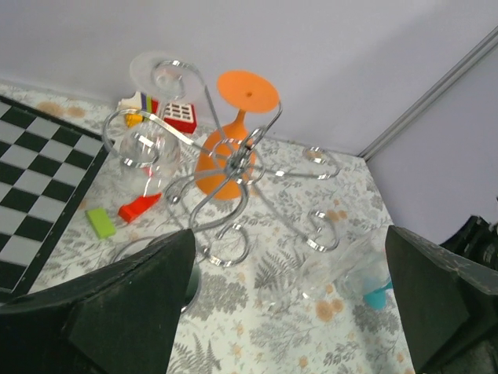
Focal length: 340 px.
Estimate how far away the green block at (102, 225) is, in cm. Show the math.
Physical span: about 5.2 cm
Edges: (94, 209), (108, 237)
Apparent span = sqrt((108 - 94)^2 + (237 - 209)^2) = 31 px
Distance from the camera = focal length * physical span / apparent span = 340 * 5.2 / 31 = 57.0 cm
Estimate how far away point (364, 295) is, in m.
0.781
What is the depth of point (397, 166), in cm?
106.4
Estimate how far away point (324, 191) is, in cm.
92.5
